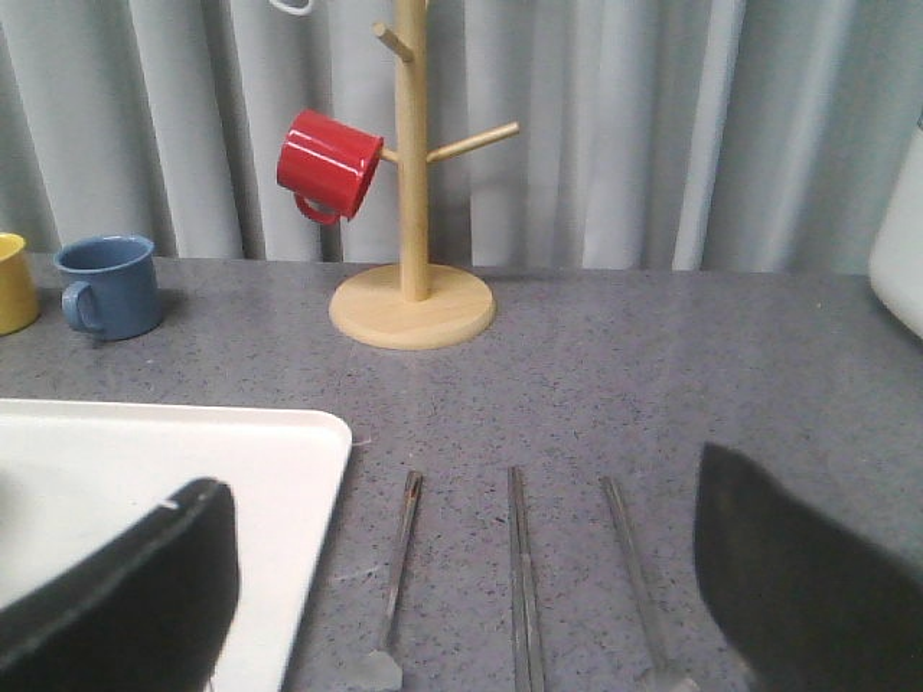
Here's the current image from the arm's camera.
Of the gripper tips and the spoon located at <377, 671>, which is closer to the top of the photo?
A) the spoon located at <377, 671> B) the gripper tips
B
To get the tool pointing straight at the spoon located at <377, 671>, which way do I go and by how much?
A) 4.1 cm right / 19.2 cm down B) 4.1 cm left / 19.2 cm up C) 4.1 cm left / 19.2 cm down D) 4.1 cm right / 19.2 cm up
C
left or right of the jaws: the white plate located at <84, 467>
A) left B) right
A
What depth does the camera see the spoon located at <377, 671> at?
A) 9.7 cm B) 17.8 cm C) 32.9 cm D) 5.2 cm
C
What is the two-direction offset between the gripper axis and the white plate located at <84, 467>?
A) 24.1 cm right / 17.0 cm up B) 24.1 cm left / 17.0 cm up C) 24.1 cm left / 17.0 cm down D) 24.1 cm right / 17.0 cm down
C
